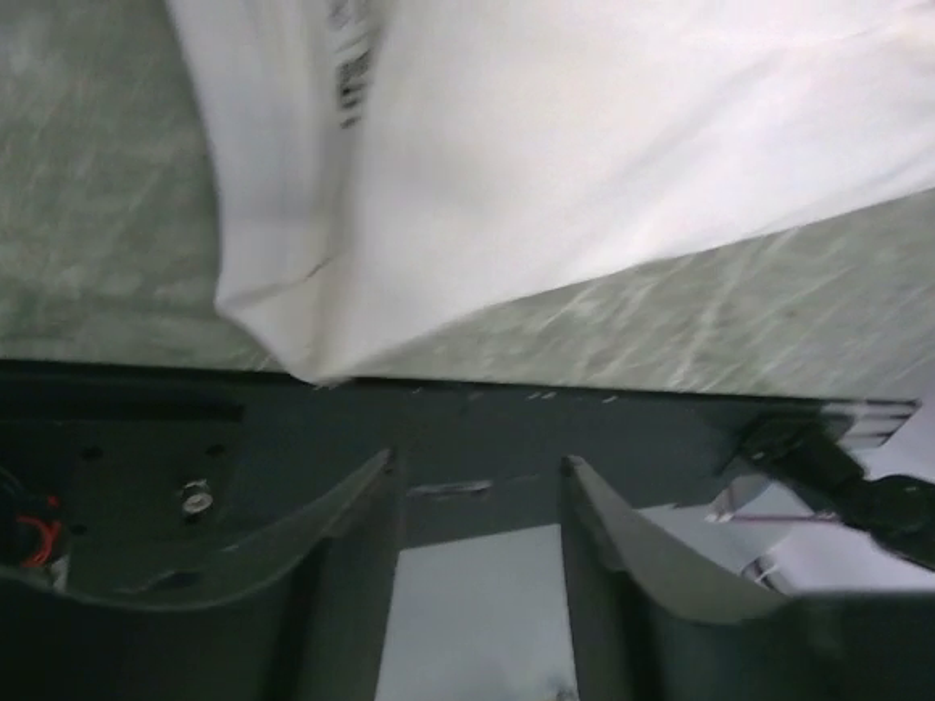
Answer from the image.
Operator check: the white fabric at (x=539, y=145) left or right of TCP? right
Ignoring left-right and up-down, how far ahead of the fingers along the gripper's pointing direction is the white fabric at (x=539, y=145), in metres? 0.136
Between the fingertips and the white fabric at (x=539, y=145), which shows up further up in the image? the white fabric at (x=539, y=145)
